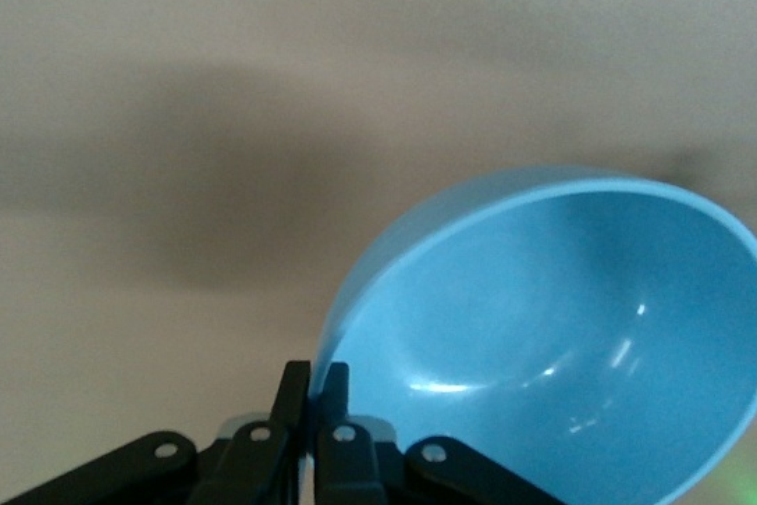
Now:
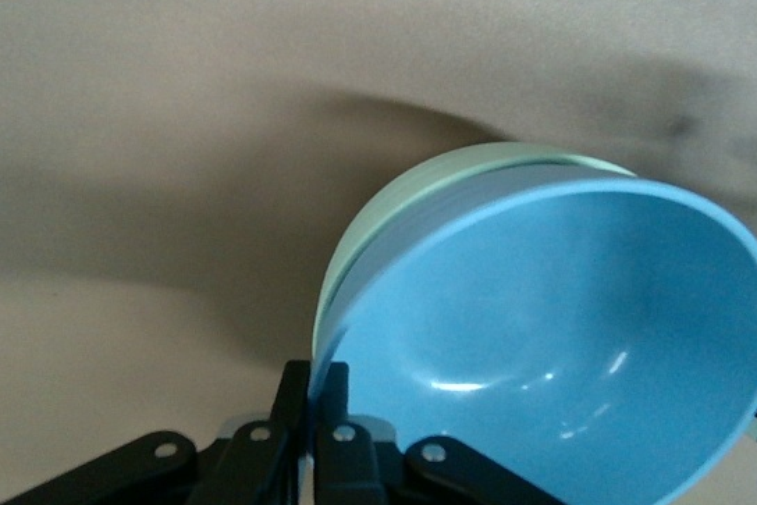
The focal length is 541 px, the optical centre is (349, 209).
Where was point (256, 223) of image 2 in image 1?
hidden
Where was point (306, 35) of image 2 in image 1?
[483, 152]
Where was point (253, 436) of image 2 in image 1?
on the gripper
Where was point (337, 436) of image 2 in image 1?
on the gripper
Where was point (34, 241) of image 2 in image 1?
[322, 284]
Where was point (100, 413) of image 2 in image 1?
hidden
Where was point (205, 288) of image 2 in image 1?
hidden
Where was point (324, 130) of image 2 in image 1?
hidden
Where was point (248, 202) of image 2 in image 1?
hidden
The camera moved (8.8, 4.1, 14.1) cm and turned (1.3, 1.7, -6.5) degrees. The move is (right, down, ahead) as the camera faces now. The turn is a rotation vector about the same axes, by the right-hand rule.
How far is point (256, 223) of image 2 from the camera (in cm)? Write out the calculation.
Match in image 1: hidden, so can't triangulate
Estimated depth ≈ 21.6 cm
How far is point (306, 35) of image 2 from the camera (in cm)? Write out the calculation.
Match in image 1: (483, 152)
Lens distortion: small
Without the rotation = (483, 152) rotated by (-1.3, -1.7, 6.5) degrees = (471, 179)
Disparity in x = 471 - 306 = 165 px
Pixels from centre = 471 - 349 = 122 px
Depth = (focal length × move right - pixels from centre × move ahead) / disparity = (541 × 8.8 - 122 × 14.1) / 165 = (4760.8 - 1720.2) / 165 = 3040.6 / 165 = 18.4 cm
